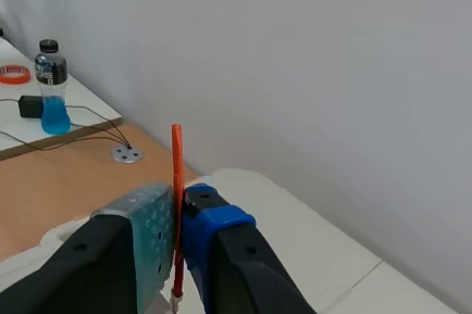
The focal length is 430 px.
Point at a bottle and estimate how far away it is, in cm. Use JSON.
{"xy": [50, 63], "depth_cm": 93.8}
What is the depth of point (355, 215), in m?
0.76
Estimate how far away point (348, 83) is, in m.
0.67
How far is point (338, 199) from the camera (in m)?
0.77
